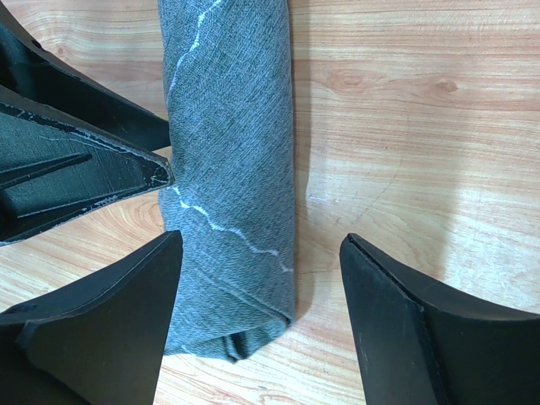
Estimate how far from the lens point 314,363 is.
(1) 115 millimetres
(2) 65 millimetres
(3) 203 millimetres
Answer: 3
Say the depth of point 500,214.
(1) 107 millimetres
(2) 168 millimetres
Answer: 2
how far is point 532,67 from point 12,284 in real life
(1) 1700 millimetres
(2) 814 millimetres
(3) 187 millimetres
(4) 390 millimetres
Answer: 4
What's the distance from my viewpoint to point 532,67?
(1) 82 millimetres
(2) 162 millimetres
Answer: 2
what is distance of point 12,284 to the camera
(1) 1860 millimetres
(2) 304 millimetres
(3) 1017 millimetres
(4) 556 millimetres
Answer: 2
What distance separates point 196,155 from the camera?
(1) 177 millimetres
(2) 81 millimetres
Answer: 1
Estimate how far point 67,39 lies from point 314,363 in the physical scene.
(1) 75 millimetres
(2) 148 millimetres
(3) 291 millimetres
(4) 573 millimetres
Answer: 3
